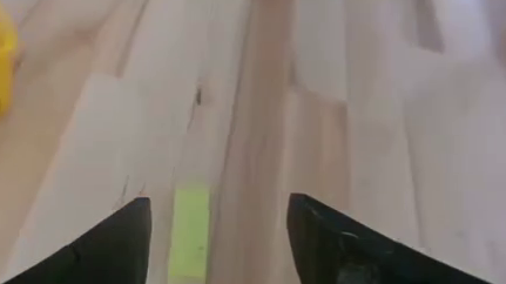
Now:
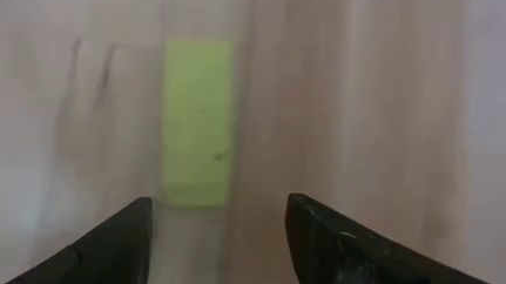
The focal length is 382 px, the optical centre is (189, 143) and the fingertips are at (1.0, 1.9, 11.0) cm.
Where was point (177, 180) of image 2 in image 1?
[176, 262]
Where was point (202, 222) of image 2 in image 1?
out of view
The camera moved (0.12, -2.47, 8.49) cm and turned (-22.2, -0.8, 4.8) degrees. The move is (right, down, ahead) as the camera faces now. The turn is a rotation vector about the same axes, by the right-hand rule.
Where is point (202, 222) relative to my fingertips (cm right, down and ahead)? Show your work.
Match in image 1: out of view, so can't triangulate
Estimated depth: about 11.5 cm
Right of the camera = (x - centre x) * depth / focal length = (202 - 189) * 11.5 / 382 = 0.4 cm
Down from the camera = (y - centre y) * depth / focal length = (222 - 143) * 11.5 / 382 = 2.4 cm
From the fingertips = (right, down, depth) - fingertips = (0.4, 2.4, 11.5) - (1.0, 1.9, 11.0) = (-0.6, 0.5, 0.5) cm
Is that point where the fingertips would close? yes
